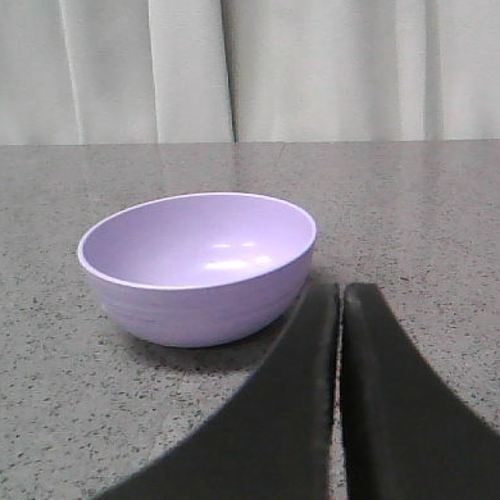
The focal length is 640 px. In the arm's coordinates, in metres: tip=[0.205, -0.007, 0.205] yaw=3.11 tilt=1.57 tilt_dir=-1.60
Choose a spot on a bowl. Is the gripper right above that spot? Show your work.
Bowl: at (199, 264)
Going straight down, the gripper lands: below the image
Error right in the image: about -0.088 m
Error up in the image: about 0.266 m
Image right, in the arm's axes = (cos(yaw), sin(yaw)) = (cos(3.11), sin(3.11)) = (-1.000, 0.032)
Image up, in the arm's axes = (-sin(yaw), cos(yaw)) = (-0.032, -1.000)
Move = error right * image right + error up * image up = -0.088 * (-1.000, 0.032) + 0.266 * (-0.032, -1.000) = (0.079, -0.269) m
Goal = tip + move = (0.205, -0.007) + (0.079, -0.269) = (0.284, -0.276) m
Length of the move = sqrt(0.079^2 + (-0.269)^2) = 0.280 m
Lined up (within 0.02 m)? 0.280 >= 0.02, so no
